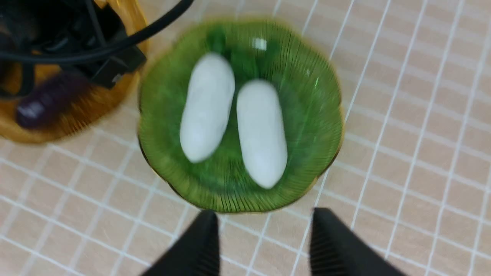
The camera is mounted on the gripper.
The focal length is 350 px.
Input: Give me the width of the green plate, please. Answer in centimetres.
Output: 24.5 cm
